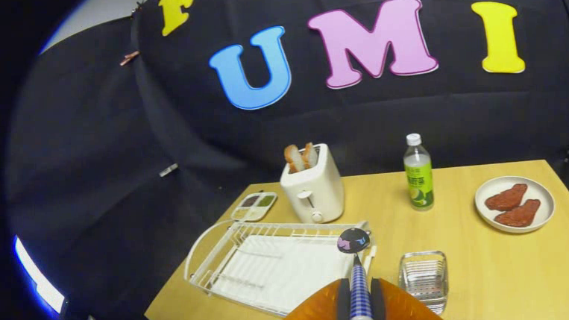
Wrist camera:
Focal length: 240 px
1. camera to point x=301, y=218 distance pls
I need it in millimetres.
621 millimetres
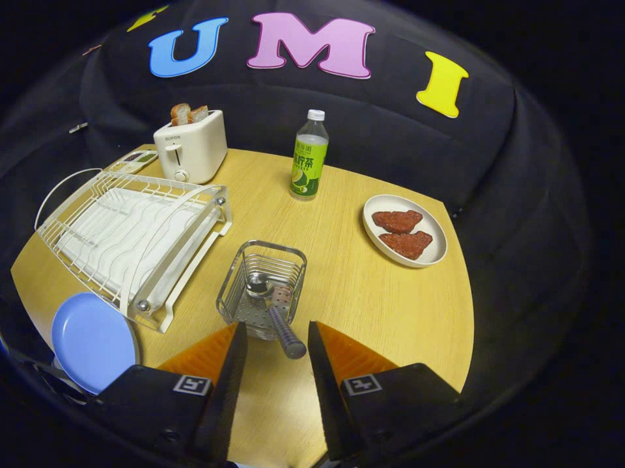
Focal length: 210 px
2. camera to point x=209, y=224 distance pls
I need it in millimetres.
327 millimetres
